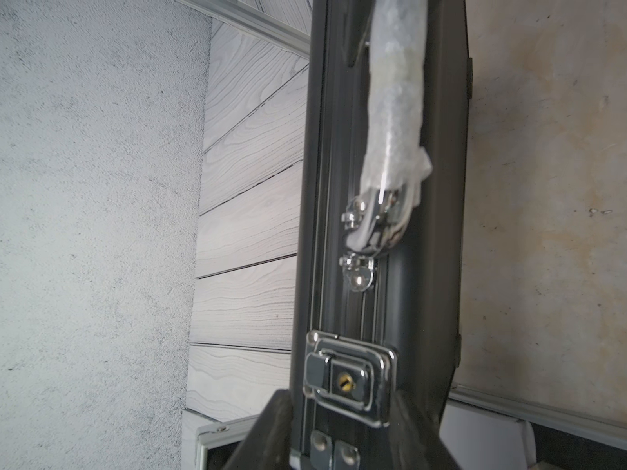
With point [524, 343] as zero, what's the depth of point [211, 217], in mm? Just the number.
Answer: 377
With point [600, 155] as zero, what's the depth of point [156, 252], in mm? Just the number.
Answer: 371
With point [544, 222] as zero, what's the depth of point [243, 74], in mm? Just the number.
Answer: 403
80 millimeters — is point [597, 241] closer than that to the camera?
Answer: No.
Estimate how far point [524, 343] lies from point [600, 155] in the physical scene. Give it in mm. Just the number.
Answer: 137
How far is it from point [544, 222] over to point [211, 217], in mm? Just the number.
Answer: 544
How much distance lies between point [243, 74] and point [156, 252], point to point, in mm? Just the number.
Answer: 393
